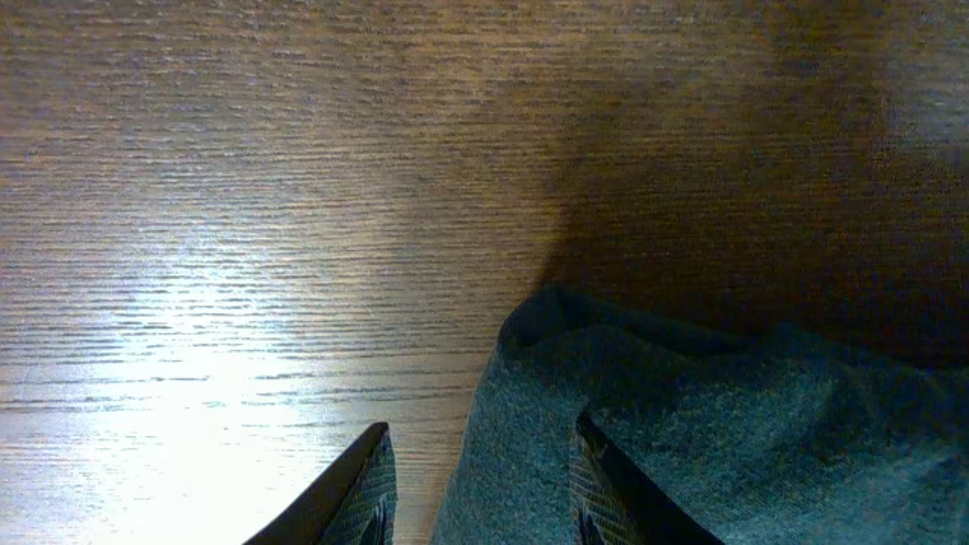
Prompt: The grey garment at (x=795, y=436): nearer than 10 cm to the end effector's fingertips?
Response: yes

